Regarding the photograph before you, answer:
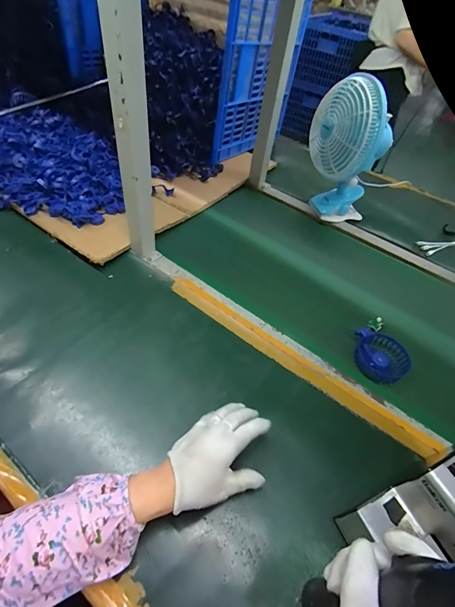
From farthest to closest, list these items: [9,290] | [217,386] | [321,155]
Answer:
[321,155] > [9,290] > [217,386]

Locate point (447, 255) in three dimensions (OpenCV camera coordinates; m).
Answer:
(0.533, -0.115, 0.776)

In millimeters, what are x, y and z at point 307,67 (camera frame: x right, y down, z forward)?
(551, -1622, 2206)

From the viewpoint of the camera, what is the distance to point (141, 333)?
1.800 ft

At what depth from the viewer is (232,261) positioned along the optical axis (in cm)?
75.1

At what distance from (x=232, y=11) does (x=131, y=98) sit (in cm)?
42.4

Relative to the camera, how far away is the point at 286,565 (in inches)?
14.60

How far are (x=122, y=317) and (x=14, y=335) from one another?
169 millimetres

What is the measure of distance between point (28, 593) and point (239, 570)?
0.21 metres

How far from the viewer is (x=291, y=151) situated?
1.06m

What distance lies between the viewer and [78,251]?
643 millimetres

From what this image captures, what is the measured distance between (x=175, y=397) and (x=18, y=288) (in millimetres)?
366

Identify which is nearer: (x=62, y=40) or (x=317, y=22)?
(x=62, y=40)

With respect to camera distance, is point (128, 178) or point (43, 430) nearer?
point (43, 430)

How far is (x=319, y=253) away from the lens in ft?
2.50

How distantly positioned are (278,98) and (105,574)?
89.6cm

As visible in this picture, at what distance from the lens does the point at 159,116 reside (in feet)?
3.04

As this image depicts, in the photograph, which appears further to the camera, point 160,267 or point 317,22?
point 317,22

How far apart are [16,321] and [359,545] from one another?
56.0 centimetres

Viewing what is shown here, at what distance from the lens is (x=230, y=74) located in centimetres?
78.3

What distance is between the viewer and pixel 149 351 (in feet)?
1.74

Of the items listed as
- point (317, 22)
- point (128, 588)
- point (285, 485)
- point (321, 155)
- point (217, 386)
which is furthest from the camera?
point (317, 22)

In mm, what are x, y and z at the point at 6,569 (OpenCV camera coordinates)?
(-210, 252, 304)
